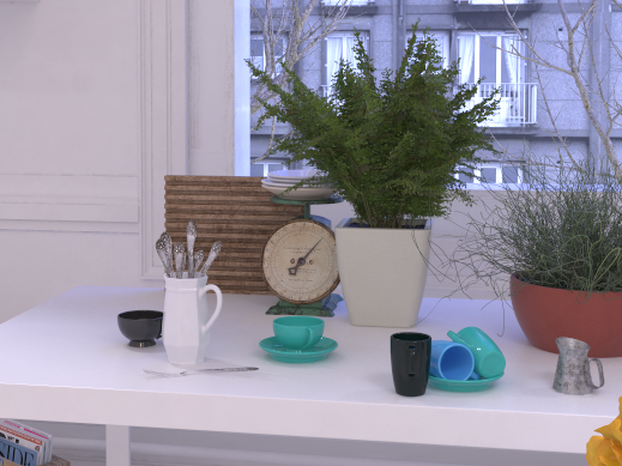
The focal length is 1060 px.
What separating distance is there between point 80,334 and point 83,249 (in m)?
0.76

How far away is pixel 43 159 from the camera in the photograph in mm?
2493

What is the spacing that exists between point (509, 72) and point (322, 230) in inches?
151

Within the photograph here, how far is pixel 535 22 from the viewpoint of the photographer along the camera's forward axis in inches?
217

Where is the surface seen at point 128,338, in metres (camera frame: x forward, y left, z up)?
(1.69, 0.29, -0.17)

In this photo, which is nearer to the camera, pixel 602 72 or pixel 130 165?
pixel 130 165

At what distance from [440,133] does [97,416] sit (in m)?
0.73

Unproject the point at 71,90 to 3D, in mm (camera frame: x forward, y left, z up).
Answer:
(2461, 564, 335)

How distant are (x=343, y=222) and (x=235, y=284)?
1.13 feet

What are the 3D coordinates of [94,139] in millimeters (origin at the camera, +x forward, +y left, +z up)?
(2467, 509, 219)

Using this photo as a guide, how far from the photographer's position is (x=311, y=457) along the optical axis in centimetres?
243

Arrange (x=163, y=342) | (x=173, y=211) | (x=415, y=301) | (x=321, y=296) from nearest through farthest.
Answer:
(x=163, y=342) → (x=415, y=301) → (x=321, y=296) → (x=173, y=211)

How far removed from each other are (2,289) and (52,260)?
0.15m

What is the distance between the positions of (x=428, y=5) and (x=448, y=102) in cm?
397

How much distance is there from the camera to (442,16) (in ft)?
18.3

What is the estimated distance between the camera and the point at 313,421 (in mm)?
1422

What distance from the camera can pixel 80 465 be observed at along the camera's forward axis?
8.43ft

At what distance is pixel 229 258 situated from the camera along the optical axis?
2.14 meters

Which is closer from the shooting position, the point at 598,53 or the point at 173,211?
the point at 173,211

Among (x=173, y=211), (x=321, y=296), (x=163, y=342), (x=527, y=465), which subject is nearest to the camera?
(x=163, y=342)

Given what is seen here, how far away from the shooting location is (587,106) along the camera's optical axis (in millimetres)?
3930

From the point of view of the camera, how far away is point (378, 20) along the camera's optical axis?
222 inches

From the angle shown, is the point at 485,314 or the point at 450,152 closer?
the point at 450,152
